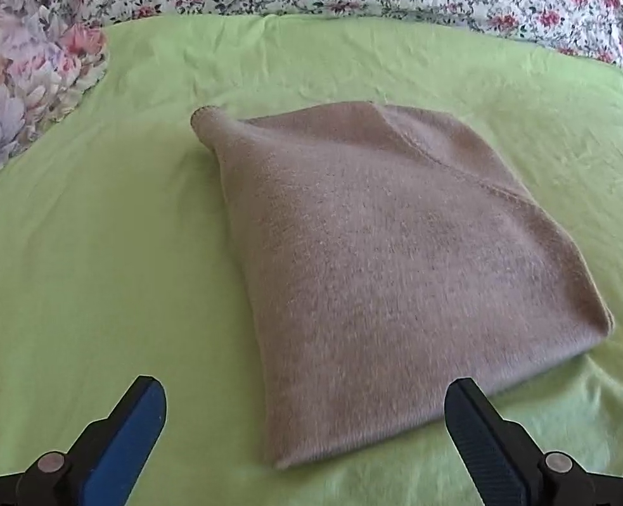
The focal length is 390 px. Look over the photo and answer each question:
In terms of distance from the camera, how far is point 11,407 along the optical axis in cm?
18.2

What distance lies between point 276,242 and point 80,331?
0.490 ft

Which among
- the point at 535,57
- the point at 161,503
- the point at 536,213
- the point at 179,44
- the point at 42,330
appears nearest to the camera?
the point at 161,503

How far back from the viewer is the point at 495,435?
81 mm

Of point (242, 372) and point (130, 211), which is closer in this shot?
point (242, 372)

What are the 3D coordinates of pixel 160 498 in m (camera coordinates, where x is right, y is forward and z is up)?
(-0.077, 0.160, -0.124)

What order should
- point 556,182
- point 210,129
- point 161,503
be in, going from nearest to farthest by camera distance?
point 161,503 → point 210,129 → point 556,182

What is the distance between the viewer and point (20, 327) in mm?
226

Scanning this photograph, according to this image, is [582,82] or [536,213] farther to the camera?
[582,82]

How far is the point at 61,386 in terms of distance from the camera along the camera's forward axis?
7.84 inches

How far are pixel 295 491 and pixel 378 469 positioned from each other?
43 mm

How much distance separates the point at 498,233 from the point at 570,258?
61mm

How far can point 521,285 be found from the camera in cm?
22.8

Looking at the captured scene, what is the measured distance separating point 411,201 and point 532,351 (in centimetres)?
12.0

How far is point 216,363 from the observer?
21.9cm

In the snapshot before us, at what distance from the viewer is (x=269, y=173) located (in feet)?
0.797

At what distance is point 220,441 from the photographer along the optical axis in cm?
18.5

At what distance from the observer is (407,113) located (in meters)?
0.355

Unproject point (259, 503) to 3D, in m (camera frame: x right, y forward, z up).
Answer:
(-0.025, 0.162, -0.121)

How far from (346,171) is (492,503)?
0.706ft

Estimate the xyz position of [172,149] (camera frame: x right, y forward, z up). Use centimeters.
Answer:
(-14.6, 38.7, 11.0)

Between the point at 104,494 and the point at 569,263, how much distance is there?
0.935 ft

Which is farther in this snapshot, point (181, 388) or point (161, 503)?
point (181, 388)
